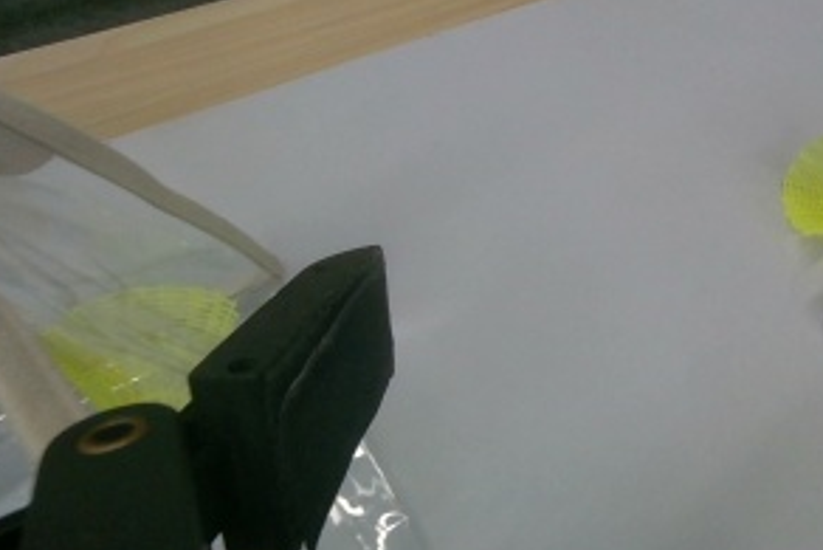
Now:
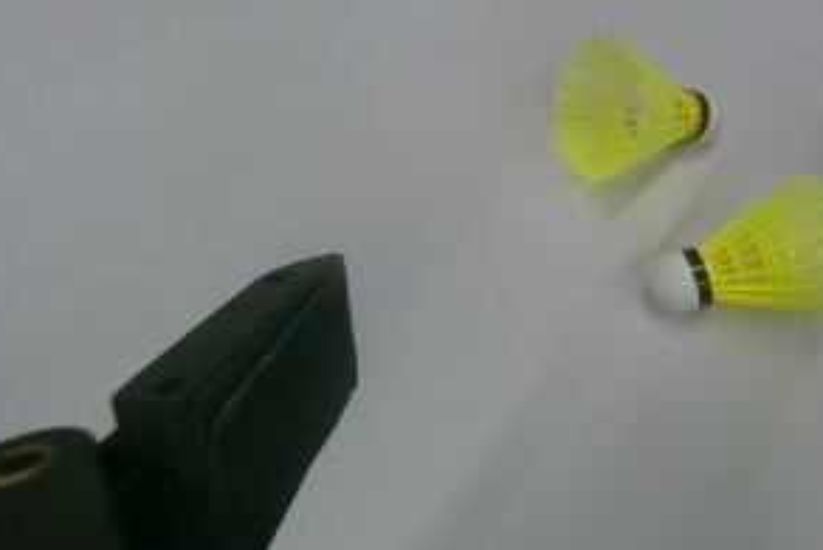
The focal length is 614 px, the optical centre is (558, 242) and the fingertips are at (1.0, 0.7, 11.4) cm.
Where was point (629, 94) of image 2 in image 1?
out of view
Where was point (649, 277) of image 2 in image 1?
out of view
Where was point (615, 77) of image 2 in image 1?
out of view
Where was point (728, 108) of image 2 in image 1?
out of view
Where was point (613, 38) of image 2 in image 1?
out of view
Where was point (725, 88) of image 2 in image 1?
out of view
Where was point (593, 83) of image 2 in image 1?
[819, 165]
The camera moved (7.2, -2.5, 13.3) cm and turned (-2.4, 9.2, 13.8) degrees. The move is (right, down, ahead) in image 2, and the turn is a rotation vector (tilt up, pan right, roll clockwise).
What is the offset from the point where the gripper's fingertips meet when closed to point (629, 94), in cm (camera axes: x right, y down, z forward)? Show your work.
Match in image 1: out of view, so can't triangulate
Depth ≈ 28.3 cm
Right of the camera = (x − centre x) × depth / focal length = (629 − 558) × 28.3 / 614 = 3.3 cm
Down from the camera = (y − centre y) × depth / focal length = (94 − 242) × 28.3 / 614 = -6.8 cm
From the fingertips = (right, down, depth) − fingertips = (3.3, -6.8, 28.3) − (1.0, 0.7, 11.4) = (2.3, -7.5, 16.9) cm
Between the fingers? no
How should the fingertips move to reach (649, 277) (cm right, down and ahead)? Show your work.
Match in image 1: out of view, so can't triangulate
Depth ≈ 26.2 cm
Right of the camera = (x − centre x) × depth / focal length = (649 − 558) × 26.2 / 614 = 3.9 cm
Down from the camera = (y − centre y) × depth / focal length = (277 − 242) × 26.2 / 614 = 1.5 cm
From the fingertips = (right, down, depth) − fingertips = (3.9, 1.5, 26.2) − (1.0, 0.7, 11.4) = (2.9, 0.8, 14.8) cm
Between the fingers? no
